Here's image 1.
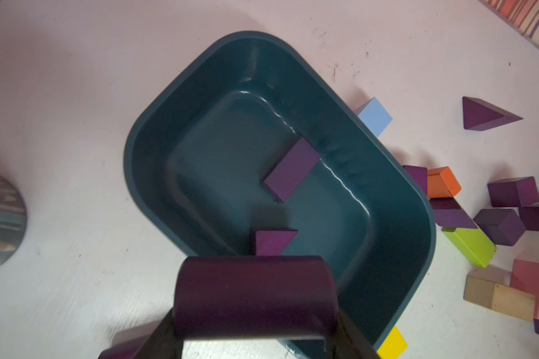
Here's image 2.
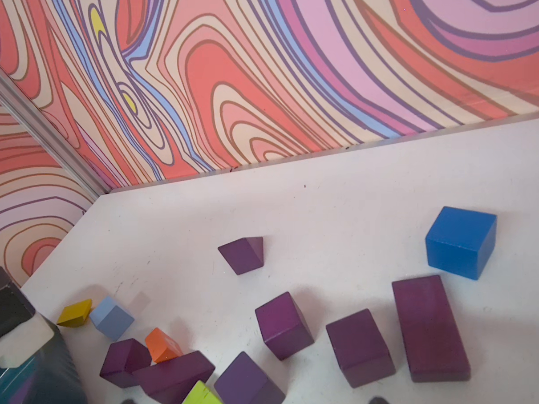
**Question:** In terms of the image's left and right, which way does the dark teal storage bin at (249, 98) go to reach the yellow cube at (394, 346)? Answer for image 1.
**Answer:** right

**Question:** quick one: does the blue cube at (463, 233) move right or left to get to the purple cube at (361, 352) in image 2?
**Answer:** left

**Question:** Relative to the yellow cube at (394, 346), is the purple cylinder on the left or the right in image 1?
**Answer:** left

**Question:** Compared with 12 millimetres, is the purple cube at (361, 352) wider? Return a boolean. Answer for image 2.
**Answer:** true

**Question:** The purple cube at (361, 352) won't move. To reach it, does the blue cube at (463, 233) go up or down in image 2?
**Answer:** down

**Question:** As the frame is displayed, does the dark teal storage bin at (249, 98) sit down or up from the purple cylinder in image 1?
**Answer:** up

